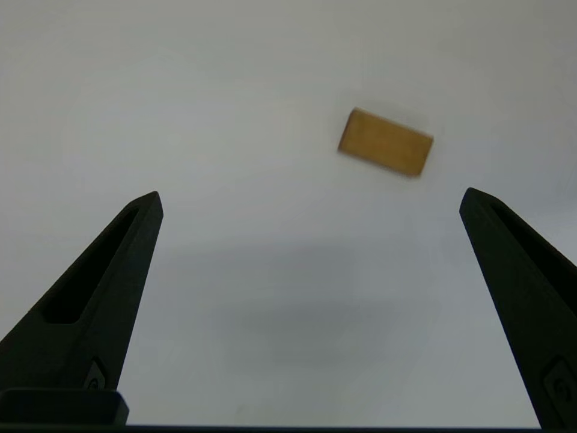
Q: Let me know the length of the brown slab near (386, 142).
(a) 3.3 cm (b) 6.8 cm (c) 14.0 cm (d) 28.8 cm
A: (b) 6.8 cm
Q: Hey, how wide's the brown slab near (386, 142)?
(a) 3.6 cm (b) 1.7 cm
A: (a) 3.6 cm
